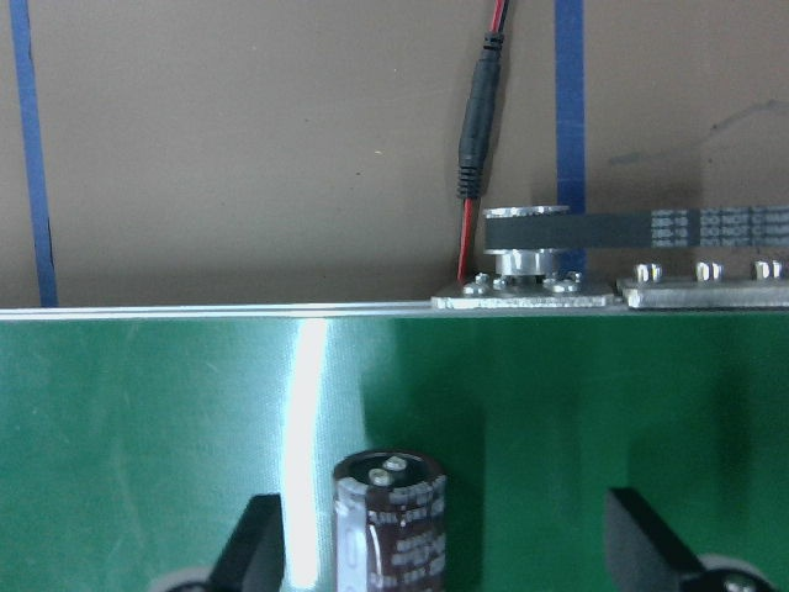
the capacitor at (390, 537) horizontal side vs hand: left
